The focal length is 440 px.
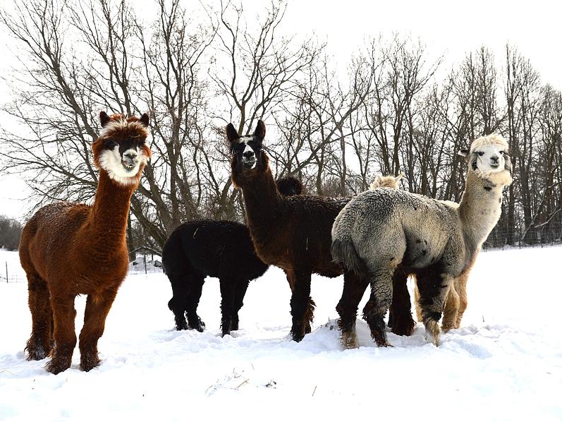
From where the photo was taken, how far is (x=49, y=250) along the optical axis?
461 centimetres

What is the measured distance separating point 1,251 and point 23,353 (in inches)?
1767

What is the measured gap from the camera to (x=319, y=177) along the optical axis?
22.0 meters

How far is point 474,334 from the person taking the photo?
5138mm

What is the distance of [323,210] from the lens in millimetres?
5929

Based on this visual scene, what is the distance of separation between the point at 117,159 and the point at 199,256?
9.37 feet

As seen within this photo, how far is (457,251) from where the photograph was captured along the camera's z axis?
16.5 ft

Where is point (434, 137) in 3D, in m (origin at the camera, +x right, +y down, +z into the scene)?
(10.85, -5.23, 31.22)

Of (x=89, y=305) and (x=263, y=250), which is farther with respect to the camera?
(x=263, y=250)

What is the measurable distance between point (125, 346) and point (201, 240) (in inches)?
77.5

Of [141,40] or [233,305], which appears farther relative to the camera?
[141,40]

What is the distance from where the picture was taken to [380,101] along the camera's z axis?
97.3 feet

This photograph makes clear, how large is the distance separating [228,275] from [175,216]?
1260cm

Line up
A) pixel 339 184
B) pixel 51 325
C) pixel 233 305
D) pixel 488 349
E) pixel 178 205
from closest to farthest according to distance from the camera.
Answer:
pixel 488 349, pixel 51 325, pixel 233 305, pixel 178 205, pixel 339 184

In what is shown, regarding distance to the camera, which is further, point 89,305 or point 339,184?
point 339,184

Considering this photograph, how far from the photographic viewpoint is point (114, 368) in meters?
4.35

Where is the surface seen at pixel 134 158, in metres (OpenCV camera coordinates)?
(-1.47, -0.52, 4.38)

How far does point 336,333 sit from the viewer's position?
5.09m

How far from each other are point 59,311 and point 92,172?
14.7 metres

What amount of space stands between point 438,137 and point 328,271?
2826 centimetres

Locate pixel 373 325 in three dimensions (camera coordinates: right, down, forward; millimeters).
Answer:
(986, 1224, 4697)

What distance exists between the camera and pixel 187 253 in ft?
23.4

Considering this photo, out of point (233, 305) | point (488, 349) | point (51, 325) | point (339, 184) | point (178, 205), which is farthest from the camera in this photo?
point (339, 184)
